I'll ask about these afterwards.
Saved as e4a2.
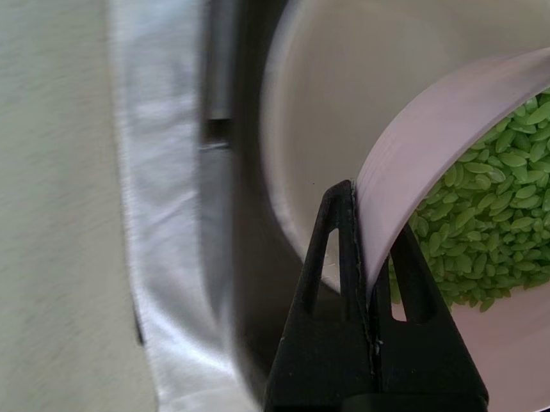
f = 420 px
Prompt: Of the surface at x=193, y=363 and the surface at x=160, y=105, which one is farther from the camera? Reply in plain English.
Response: Comparing the surface at x=160, y=105 with the surface at x=193, y=363, the object at greater depth is the surface at x=193, y=363.

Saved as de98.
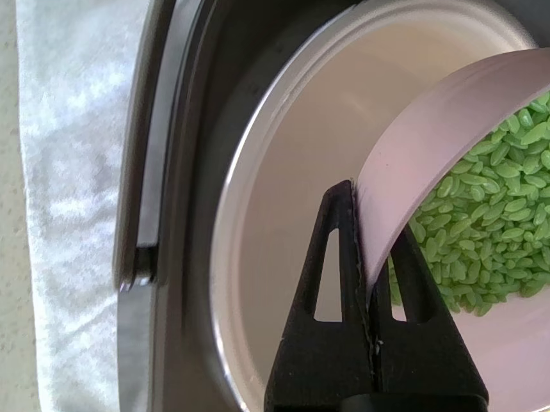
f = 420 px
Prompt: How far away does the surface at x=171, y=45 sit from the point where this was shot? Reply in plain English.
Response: The surface at x=171, y=45 has a depth from the camera of 15.9 centimeters.

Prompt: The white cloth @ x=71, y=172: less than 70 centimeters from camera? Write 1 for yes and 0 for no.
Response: 1

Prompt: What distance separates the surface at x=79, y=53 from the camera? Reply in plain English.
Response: In camera coordinates, the surface at x=79, y=53 has a depth of 28.1 centimeters.

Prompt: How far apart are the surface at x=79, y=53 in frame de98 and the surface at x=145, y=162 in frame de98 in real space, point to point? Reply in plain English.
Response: The estimated distance from the surface at x=145, y=162 in frame de98 to the surface at x=79, y=53 in frame de98 is 15.8 centimeters.

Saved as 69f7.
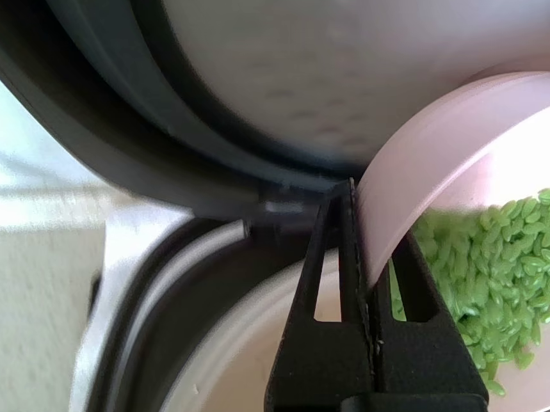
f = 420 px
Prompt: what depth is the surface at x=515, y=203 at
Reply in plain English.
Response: Relative to the camera, the surface at x=515, y=203 sits at a depth of 15.2 centimeters.

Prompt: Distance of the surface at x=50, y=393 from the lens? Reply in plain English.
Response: The camera is separated from the surface at x=50, y=393 by 31.8 centimeters.

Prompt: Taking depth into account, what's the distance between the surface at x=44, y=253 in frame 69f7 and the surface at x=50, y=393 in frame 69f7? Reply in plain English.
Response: distance from the surface at x=44, y=253 in frame 69f7 to the surface at x=50, y=393 in frame 69f7 is roughly 12.4 centimeters

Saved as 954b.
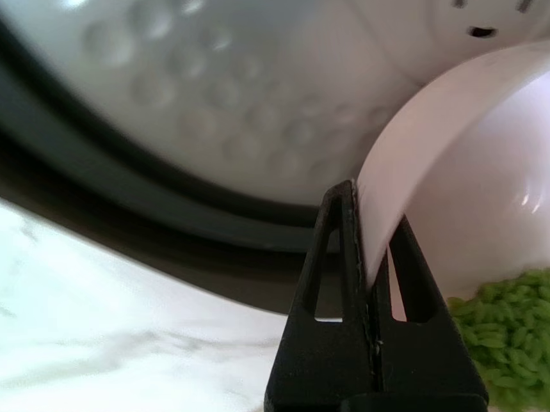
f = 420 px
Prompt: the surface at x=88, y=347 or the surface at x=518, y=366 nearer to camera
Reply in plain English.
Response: Comparing the surface at x=88, y=347 and the surface at x=518, y=366, the smaller distance from the camera belongs to the surface at x=518, y=366.

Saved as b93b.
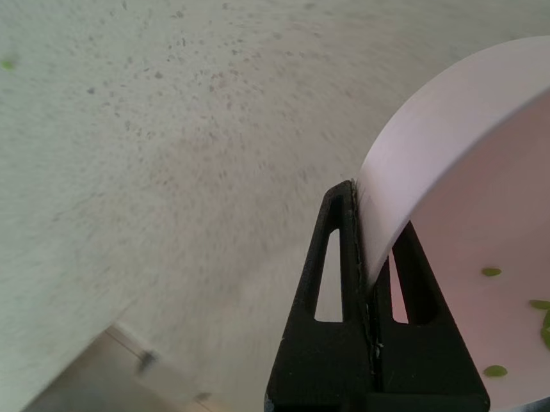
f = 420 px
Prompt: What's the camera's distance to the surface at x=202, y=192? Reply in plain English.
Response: The depth of the surface at x=202, y=192 is 30.1 centimeters.

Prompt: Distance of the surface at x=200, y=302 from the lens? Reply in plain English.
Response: The surface at x=200, y=302 lies at roughly 32.9 centimeters from the camera.

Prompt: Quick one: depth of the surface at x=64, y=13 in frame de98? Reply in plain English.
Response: The surface at x=64, y=13 in frame de98 is at a depth of 27.5 centimeters.

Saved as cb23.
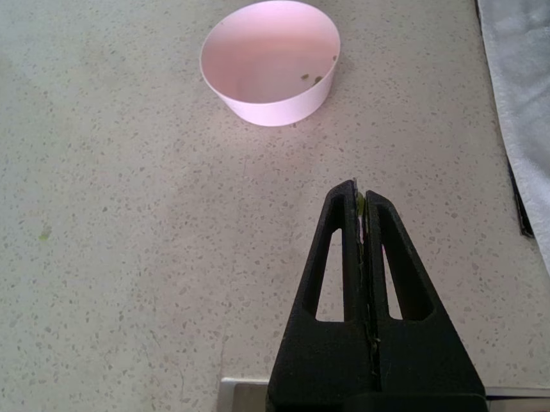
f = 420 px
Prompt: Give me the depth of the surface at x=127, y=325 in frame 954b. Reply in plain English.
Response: Looking through the camera, the surface at x=127, y=325 in frame 954b is about 37.5 centimeters away.

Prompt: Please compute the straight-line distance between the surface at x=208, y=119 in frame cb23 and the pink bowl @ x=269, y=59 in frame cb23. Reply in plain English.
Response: Measured in 3D, the distance from the surface at x=208, y=119 in frame cb23 to the pink bowl @ x=269, y=59 in frame cb23 is 7.9 centimeters.

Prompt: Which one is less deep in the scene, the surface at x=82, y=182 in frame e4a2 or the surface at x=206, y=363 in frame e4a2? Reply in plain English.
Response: The nearer to the camera, of the surface at x=82, y=182 in frame e4a2 and the surface at x=206, y=363 in frame e4a2, is the surface at x=82, y=182 in frame e4a2.

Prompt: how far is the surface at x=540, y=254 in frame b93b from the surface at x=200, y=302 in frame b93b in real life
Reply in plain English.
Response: The real-world distance between the surface at x=200, y=302 in frame b93b and the surface at x=540, y=254 in frame b93b is approximately 24.6 centimeters.

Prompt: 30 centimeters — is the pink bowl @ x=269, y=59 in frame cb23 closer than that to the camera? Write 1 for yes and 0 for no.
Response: 0

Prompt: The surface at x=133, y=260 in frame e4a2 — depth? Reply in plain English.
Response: From where the picture was taken, the surface at x=133, y=260 in frame e4a2 is about 36.3 centimeters away.

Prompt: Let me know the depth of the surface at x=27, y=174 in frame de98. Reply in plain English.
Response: From the look of it, the surface at x=27, y=174 in frame de98 is 29.6 centimeters from the camera.

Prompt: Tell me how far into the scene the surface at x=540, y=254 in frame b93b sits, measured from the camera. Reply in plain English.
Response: Measured from the camera, the surface at x=540, y=254 in frame b93b is 15.0 centimeters away.

